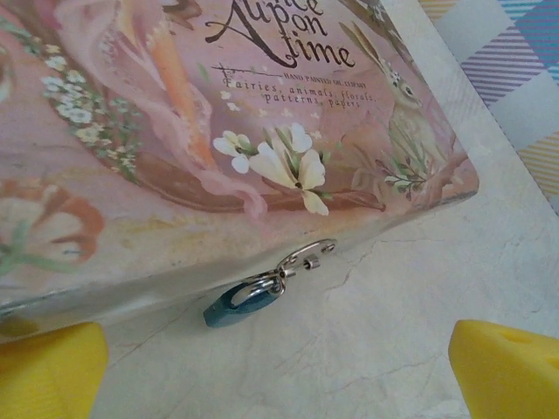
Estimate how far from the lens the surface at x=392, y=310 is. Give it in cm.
22.3cm
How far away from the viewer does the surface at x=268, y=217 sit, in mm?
88mm
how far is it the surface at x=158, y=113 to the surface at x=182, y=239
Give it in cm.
3.3cm
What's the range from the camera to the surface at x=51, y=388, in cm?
7.2cm
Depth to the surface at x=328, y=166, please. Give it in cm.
10.9cm
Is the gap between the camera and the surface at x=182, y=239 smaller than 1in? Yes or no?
no
